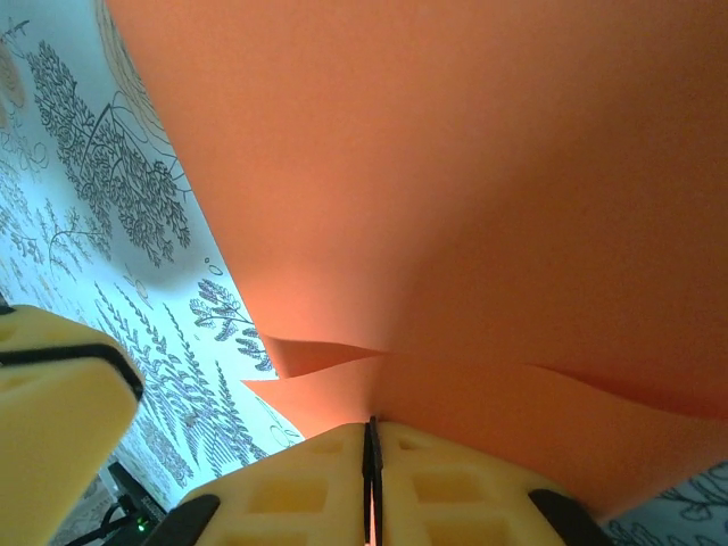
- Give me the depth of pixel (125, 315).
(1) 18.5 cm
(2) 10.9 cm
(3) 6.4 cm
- 1
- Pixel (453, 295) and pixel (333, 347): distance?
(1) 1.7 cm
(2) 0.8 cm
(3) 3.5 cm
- 3
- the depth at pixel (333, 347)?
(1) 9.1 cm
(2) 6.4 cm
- 1
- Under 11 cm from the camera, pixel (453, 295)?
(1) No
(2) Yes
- 2
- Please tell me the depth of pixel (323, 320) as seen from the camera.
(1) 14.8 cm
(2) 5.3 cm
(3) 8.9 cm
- 3
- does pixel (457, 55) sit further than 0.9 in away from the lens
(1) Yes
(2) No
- 1
